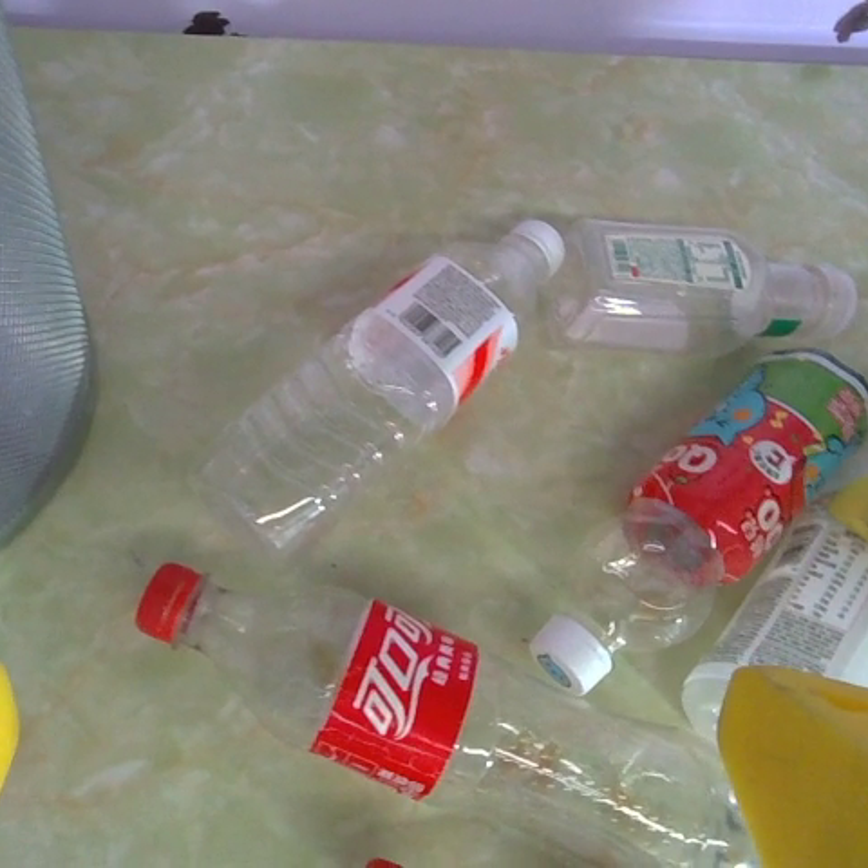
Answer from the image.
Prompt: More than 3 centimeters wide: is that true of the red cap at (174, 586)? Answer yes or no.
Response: No

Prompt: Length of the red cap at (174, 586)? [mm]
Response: About 30 millimeters

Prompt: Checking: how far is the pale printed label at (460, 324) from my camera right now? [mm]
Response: About 321 millimeters

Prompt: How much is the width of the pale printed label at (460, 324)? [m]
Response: About 0.056 meters

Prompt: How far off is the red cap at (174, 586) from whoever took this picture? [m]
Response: About 0.279 meters

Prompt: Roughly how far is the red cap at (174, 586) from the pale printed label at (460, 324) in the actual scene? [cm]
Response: About 16.7 centimeters

